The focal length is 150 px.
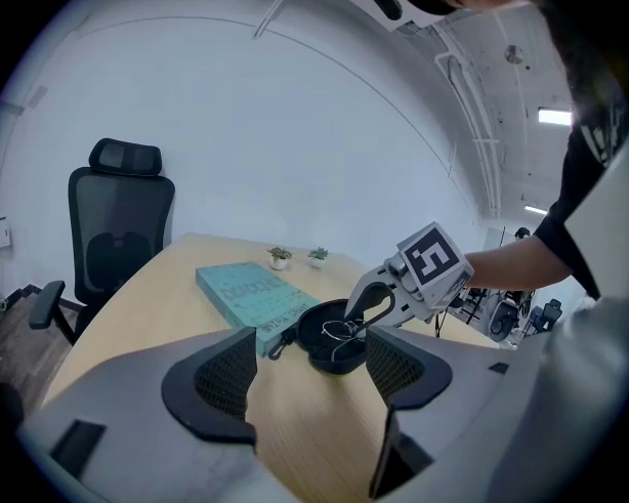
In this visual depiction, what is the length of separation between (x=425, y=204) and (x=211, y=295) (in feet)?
6.80

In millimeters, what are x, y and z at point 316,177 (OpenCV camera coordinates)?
(11, -464, 914)

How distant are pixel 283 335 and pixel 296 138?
97.7 centimetres

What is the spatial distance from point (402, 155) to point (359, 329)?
1.57 m

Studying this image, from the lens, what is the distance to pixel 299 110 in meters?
0.73

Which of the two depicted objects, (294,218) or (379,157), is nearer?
(294,218)

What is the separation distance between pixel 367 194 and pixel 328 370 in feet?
3.90

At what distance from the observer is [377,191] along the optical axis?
116.4 centimetres

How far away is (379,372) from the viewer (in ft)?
0.22

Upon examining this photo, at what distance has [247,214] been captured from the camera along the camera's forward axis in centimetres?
81.0

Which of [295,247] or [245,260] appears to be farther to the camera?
[295,247]

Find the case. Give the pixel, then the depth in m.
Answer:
(327, 351), 0.226 m

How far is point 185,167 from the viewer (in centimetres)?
59.1

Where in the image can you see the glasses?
(340, 328)

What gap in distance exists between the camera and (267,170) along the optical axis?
78.1 centimetres

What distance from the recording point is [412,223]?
1.51 metres

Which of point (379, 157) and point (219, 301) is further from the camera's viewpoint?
point (379, 157)

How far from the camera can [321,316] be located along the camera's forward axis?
0.27m

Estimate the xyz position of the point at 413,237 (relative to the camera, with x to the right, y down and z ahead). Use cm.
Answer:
(12.9, -1.9, 18.2)
